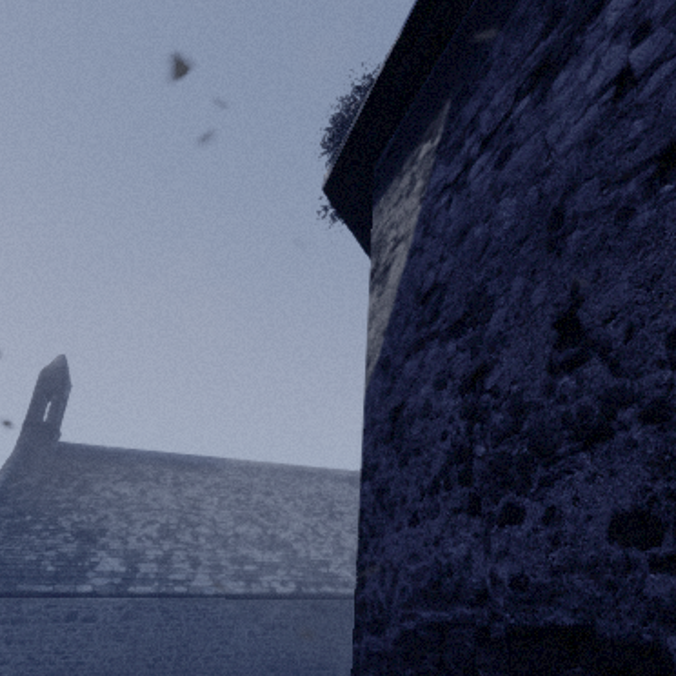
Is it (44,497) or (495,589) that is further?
(44,497)

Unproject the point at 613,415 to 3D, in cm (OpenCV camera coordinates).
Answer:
(128, 35, 253)

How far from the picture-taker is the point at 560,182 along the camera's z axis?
322 centimetres

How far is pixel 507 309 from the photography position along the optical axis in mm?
3539

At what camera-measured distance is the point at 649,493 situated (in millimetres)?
2278

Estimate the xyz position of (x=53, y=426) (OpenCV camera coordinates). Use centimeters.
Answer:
(-1236, 386, 2820)

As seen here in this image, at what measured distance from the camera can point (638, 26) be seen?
2773mm

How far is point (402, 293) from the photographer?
5380 millimetres

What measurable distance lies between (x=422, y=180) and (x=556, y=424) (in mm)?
3192

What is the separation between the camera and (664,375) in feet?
7.52

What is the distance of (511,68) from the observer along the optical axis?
13.3 ft

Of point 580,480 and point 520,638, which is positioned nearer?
point 580,480

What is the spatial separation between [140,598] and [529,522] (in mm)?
21798

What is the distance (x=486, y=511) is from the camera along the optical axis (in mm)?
3392

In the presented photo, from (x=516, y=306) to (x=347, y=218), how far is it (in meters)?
4.48

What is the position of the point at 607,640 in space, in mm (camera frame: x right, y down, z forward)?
(1159, 1288, 2378)

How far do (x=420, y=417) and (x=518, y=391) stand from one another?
1335 mm

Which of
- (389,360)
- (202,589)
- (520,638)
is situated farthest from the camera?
(202,589)

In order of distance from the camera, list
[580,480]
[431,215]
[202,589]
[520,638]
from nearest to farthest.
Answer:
[580,480] → [520,638] → [431,215] → [202,589]

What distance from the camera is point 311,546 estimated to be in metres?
25.8

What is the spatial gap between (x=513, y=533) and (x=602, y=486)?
73 cm

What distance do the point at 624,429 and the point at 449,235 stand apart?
249cm

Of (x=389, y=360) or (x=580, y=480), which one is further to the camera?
(x=389, y=360)
